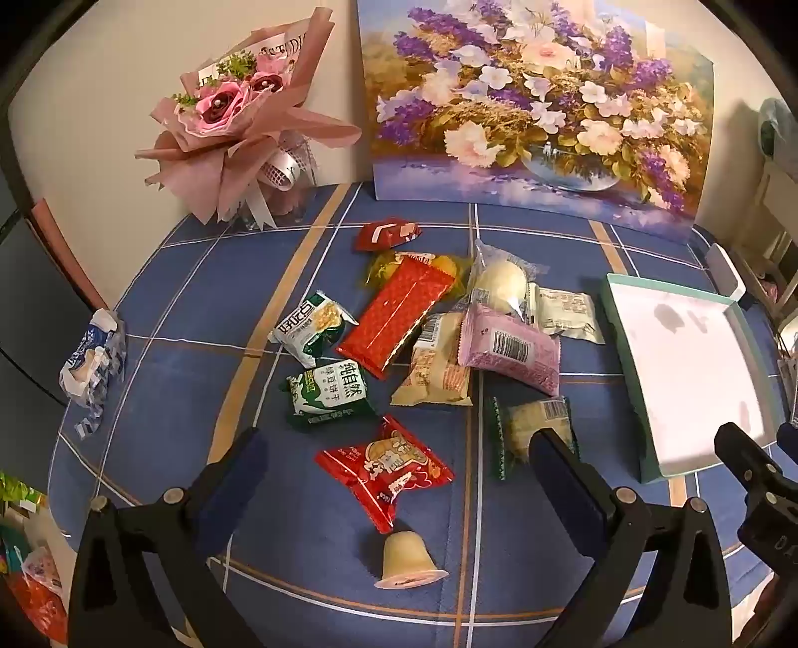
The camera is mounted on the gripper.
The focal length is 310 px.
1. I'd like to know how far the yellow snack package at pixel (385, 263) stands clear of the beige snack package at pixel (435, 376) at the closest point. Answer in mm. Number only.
42
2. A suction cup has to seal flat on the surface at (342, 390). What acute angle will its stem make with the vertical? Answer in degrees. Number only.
3
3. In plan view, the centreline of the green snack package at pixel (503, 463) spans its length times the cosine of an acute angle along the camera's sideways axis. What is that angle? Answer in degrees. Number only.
89
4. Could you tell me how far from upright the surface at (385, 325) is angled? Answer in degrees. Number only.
72
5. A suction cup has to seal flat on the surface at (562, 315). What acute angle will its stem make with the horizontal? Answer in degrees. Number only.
84
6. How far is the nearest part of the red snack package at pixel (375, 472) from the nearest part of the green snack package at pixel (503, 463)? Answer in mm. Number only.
34
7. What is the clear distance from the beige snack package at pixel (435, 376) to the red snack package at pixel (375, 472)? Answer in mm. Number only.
15
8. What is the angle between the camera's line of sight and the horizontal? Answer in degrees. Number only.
51
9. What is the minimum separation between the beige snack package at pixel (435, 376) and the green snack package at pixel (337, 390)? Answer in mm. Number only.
18
